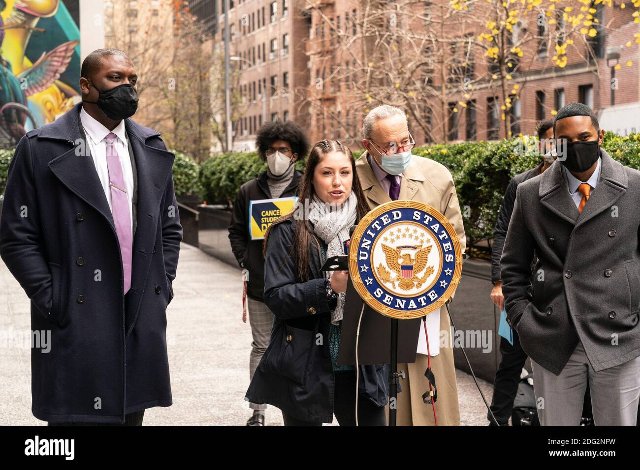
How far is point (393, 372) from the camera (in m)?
3.072
